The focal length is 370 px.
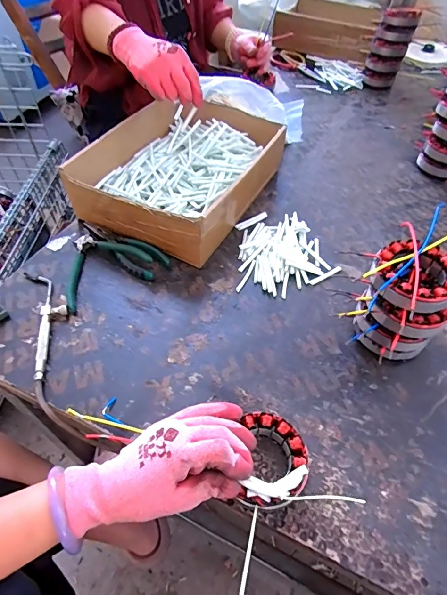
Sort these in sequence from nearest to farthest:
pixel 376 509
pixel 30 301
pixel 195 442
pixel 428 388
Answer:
pixel 195 442 < pixel 376 509 < pixel 428 388 < pixel 30 301

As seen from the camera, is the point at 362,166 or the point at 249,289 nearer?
the point at 249,289

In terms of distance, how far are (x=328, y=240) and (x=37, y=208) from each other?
32.61 inches

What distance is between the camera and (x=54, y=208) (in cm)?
112.5

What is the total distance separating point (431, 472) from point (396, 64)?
0.968 m

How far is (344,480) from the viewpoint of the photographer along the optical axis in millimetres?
371

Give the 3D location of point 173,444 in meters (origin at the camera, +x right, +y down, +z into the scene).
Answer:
(-0.042, 0.123, 0.309)

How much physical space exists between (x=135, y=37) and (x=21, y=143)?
88.6cm

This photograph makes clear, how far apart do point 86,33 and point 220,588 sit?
1074 millimetres

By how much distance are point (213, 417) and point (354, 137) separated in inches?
28.28

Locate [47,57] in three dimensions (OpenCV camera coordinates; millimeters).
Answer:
(-502, -684, 1058)

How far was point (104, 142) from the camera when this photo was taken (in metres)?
0.591

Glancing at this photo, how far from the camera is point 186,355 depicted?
17.85 inches

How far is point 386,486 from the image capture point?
0.369 metres

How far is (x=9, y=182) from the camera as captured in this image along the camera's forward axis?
1.264 meters

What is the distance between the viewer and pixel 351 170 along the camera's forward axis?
2.411 ft

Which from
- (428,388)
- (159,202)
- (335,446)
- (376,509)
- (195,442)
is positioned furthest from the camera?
(159,202)

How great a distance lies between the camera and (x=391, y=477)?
0.375 meters

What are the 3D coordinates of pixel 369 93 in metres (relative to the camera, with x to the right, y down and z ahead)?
(0.378, -0.528, 0.959)

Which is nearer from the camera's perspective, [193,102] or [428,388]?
[428,388]

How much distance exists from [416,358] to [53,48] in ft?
4.199

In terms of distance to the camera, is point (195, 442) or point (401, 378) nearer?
point (195, 442)

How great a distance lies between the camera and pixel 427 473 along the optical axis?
37.8 cm
